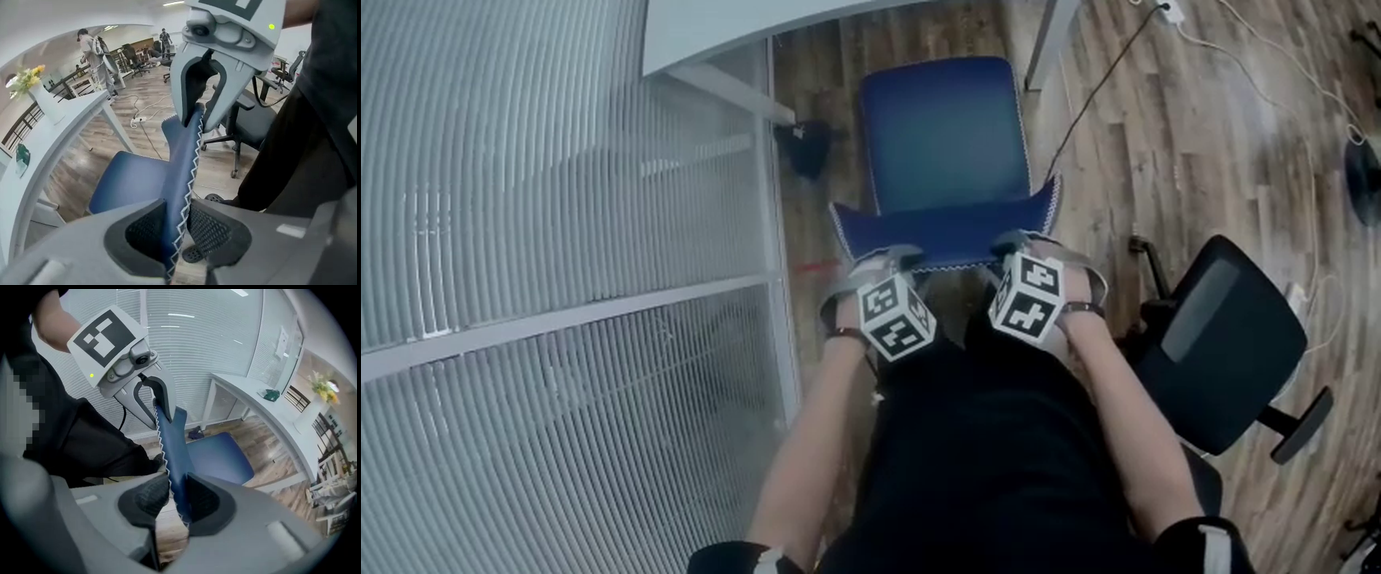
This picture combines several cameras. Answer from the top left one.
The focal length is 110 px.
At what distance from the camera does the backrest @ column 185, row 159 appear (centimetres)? Roughly 10.9 cm.
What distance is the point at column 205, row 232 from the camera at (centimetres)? The point at column 205, row 232 sits about 6.2 cm away.
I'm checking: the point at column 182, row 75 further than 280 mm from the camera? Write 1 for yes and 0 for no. 0
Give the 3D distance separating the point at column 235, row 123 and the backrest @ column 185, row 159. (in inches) They're about 25.7 in apart.
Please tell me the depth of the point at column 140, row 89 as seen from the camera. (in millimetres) Around 2376 mm.
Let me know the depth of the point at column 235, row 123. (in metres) It's about 0.635 m away.
